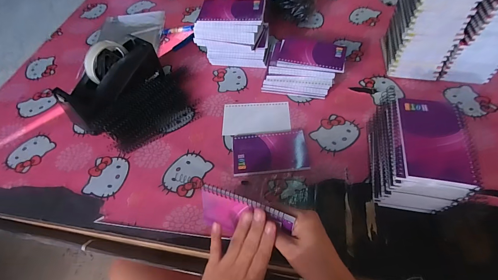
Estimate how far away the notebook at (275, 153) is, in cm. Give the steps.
Edge pixels: (232, 156), (307, 149)
True size: about 13.3 cm
Size in pixels = sqrt((307 - 232)^2 + (156 - 149)^2) = 75 px
Focal length: about 280 px
Distance from the camera = focal length * true size / size in pixels = 280 * 13.3 / 75 = 49.7 cm
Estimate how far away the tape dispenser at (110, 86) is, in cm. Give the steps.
Edge pixels: (69, 119), (150, 43)
True size: about 21.7 cm
Size in pixels = sqrt((150 - 69)^2 + (119 - 43)^2) = 111 px
Distance from the camera = focal length * true size / size in pixels = 280 * 21.7 / 111 = 54.7 cm
